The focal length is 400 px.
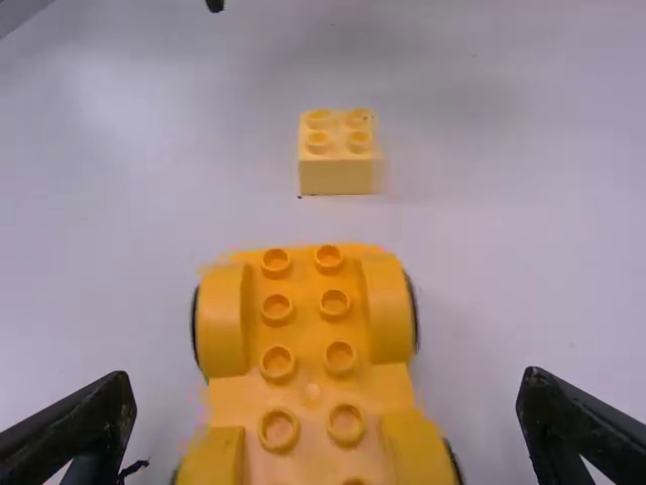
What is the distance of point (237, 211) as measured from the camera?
164mm

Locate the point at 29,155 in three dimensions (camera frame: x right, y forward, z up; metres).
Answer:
(-0.143, 0.190, 0.045)

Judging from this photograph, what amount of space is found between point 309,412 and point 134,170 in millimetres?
143

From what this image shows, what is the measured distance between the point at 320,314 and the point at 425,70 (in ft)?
0.621

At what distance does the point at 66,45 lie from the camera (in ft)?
0.861

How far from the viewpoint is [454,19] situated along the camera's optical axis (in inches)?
11.05

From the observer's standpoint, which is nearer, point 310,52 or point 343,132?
point 343,132

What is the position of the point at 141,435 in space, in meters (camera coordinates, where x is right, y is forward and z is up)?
(-0.051, 0.110, -0.053)

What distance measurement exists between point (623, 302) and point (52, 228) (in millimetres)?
217

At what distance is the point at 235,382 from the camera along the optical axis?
99 millimetres

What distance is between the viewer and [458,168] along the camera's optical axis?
180 mm

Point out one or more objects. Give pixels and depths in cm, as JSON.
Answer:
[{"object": "pale block", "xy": [338, 154], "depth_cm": 15.7}]

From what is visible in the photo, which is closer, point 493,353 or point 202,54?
point 493,353

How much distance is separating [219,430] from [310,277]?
0.047 m

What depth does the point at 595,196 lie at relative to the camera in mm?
167

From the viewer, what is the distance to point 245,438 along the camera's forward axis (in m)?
0.091

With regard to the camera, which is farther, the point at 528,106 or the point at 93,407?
the point at 528,106

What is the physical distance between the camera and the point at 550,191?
0.556 feet
